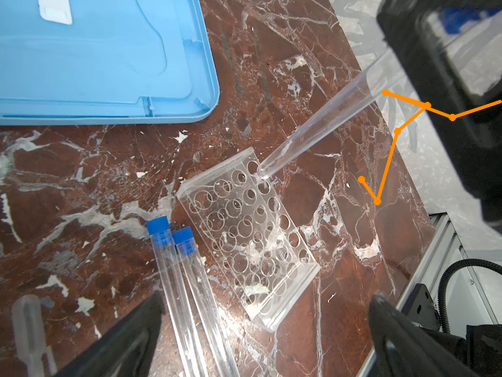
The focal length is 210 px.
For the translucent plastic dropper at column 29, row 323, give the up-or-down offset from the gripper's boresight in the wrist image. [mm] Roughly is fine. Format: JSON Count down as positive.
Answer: {"down_mm": 36}
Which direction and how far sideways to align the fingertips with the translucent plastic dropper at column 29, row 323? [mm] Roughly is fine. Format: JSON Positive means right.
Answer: {"right_mm": -139}
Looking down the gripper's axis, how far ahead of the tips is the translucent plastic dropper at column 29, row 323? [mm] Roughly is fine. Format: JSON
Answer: {"result_mm": 19}
